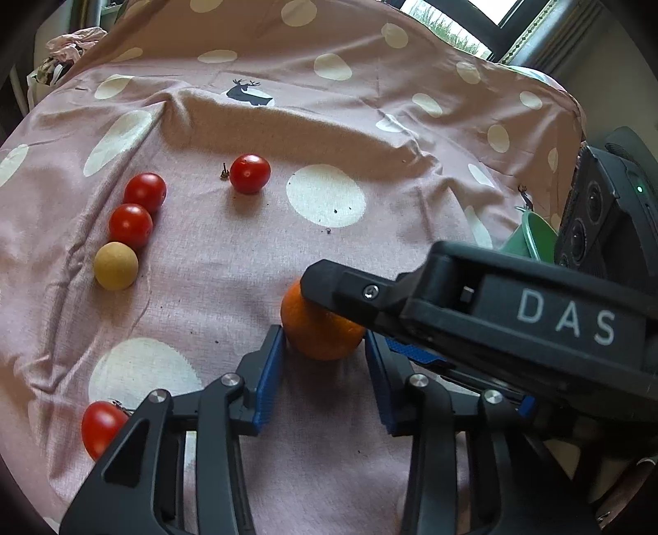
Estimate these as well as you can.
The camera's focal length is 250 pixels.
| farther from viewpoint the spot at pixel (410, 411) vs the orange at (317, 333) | the orange at (317, 333) |
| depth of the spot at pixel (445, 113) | 394 mm |
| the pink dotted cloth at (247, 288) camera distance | 134 mm |
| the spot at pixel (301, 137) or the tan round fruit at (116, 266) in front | the tan round fruit at (116, 266) |
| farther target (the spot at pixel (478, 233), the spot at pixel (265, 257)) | the spot at pixel (478, 233) |
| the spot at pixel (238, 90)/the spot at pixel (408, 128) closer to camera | the spot at pixel (238, 90) |
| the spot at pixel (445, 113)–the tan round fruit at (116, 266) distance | 546 mm |
